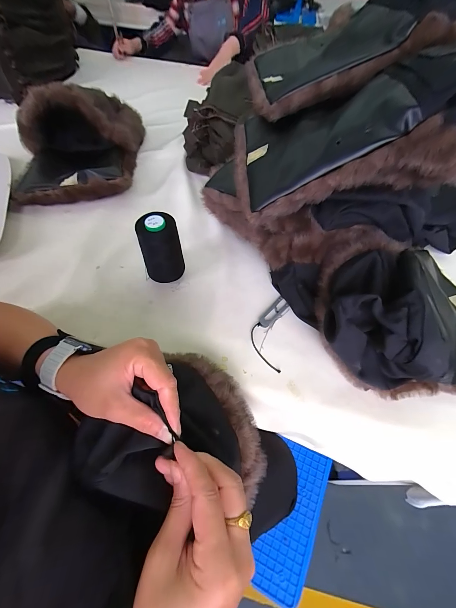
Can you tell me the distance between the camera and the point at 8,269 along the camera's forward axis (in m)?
0.456

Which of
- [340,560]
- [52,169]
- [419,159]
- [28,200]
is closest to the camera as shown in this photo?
[419,159]

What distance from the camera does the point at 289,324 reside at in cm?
42.6

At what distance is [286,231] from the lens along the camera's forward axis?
0.406 meters

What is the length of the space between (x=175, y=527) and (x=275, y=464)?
0.318 m

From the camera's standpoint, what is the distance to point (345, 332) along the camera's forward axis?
0.290 m

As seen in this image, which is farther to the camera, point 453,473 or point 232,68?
point 232,68

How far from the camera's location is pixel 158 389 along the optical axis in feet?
0.718

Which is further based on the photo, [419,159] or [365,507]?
[365,507]

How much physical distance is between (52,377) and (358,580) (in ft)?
4.151

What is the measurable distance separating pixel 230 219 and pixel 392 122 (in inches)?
10.17

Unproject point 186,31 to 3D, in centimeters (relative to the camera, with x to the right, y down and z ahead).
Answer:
(-19.0, -124.6, 119.8)

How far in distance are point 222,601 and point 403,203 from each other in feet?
1.421

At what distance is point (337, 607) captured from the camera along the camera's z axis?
0.857m

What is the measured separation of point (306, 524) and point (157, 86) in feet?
5.040

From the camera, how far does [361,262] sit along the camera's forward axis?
0.322m

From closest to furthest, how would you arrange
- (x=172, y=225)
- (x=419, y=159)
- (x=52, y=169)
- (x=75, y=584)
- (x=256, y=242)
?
(x=75, y=584)
(x=419, y=159)
(x=172, y=225)
(x=256, y=242)
(x=52, y=169)

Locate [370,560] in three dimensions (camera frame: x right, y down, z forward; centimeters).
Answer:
(51.4, 92.4, 94.5)

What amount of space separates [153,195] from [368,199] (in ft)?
1.468

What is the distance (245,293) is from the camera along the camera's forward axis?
454 mm

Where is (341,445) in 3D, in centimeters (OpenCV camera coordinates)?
(18.6, 23.2, 42.9)

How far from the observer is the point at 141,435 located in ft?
0.726

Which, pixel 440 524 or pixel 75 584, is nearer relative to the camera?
pixel 75 584
